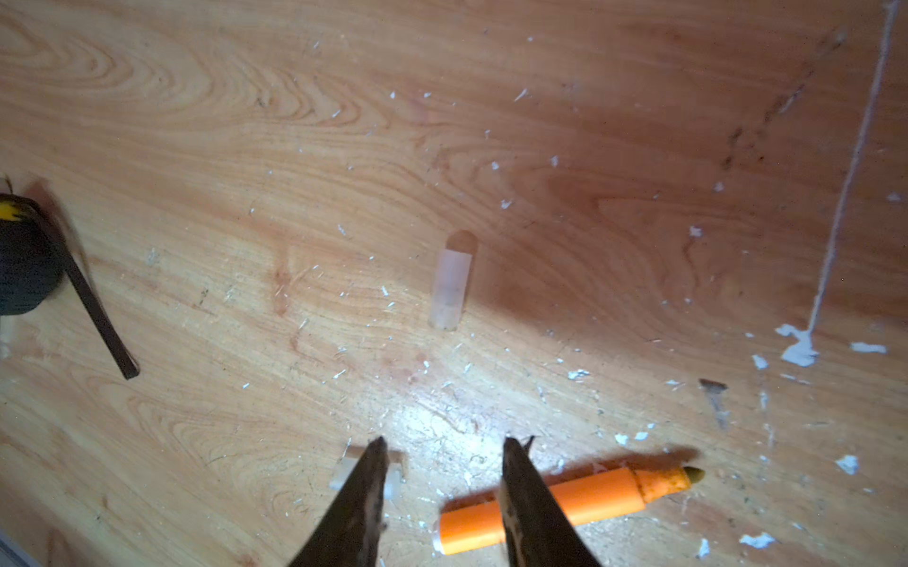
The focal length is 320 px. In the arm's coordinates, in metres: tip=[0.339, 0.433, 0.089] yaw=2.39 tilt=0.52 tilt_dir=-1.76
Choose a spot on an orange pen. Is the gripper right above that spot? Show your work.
Orange pen: at (580, 495)
Where the gripper would land: (479, 377)
Offset right in the image ≈ 0.047 m
Offset up in the image ≈ -0.043 m
Image right, in the arm's axes = (cos(yaw), sin(yaw)) = (cos(2.39), sin(2.39)) = (-0.731, 0.683)
Image up, in the arm's axes = (-sin(yaw), cos(yaw)) = (-0.683, -0.731)
Move = offset right * image right + offset up * image up = 0.047 * (-0.731, 0.683) + (-0.043) * (-0.683, -0.731) = (-0.005, 0.064) m
Goal = tip + move = (0.339, 0.433) + (-0.005, 0.064) = (0.334, 0.497) m
Length of the move = sqrt((-0.005)^2 + 0.064^2) = 0.064 m
Lined up (within 0.02 m)? 0.064 >= 0.02, so no
